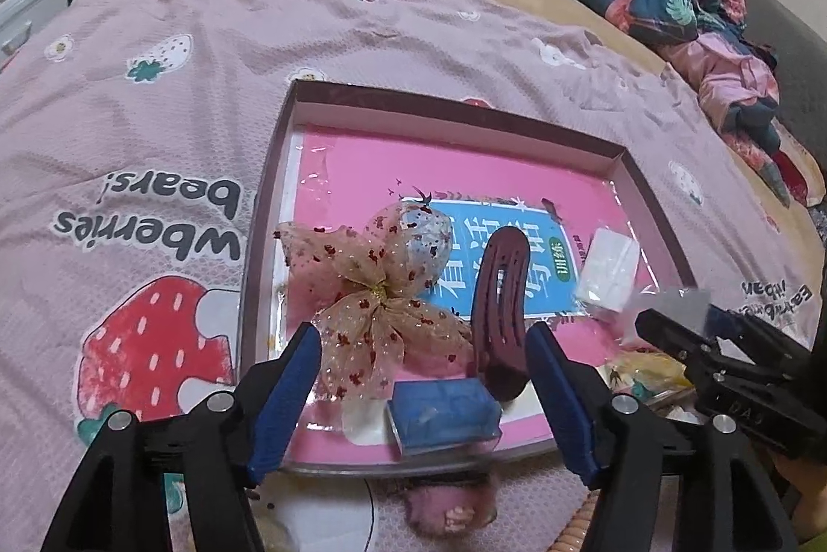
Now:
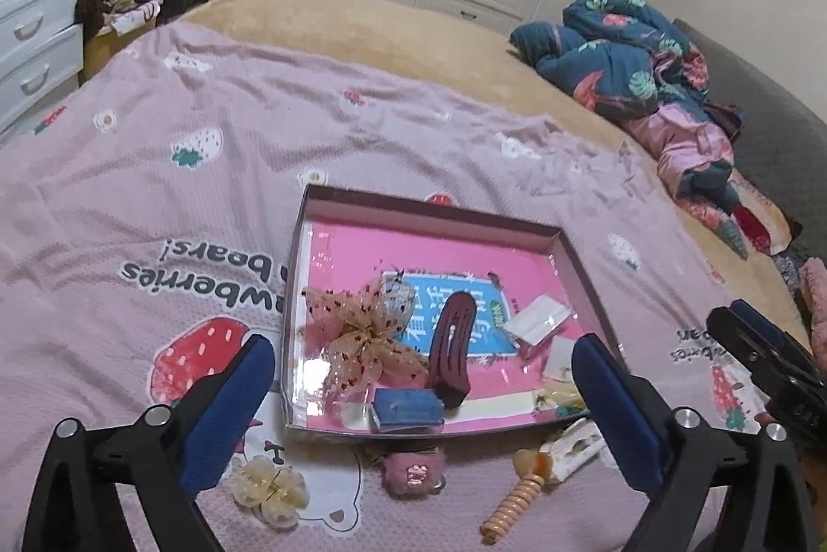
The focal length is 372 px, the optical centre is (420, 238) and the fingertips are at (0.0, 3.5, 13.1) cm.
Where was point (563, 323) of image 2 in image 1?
[635, 269]
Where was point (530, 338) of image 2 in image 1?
[598, 289]
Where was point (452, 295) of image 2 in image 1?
[498, 231]
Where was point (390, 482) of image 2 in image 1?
[418, 523]
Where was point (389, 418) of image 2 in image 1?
[417, 438]
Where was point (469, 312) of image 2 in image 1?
[521, 255]
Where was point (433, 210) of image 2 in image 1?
[468, 114]
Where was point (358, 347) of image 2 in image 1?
[366, 319]
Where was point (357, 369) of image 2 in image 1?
[364, 356]
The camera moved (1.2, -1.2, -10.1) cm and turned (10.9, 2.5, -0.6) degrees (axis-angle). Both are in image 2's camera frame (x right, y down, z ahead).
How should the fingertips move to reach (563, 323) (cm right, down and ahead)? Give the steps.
Match in image 1: (635, 269)
Lens distortion: too large to triangulate
Estimated depth ≈ 34.3 cm
Right of the camera ≈ 14.2 cm
Down from the camera ≈ 8.4 cm
Offset = (right, down, depth) − fingertips = (14.2, 8.4, 34.3) − (0.0, 3.5, 13.1) = (14.2, 4.9, 21.2) cm
Between the fingers? no
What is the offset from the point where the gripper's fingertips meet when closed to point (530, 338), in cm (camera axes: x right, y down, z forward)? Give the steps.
Match in image 1: (598, 289)
Lens distortion: too large to triangulate
Estimated depth ≈ 31.9 cm
Right of the camera ≈ 9.9 cm
Down from the camera ≈ 9.0 cm
Offset = (right, down, depth) − fingertips = (9.9, 9.0, 31.9) − (0.0, 3.5, 13.1) = (9.9, 5.5, 18.8) cm
Between the fingers? no
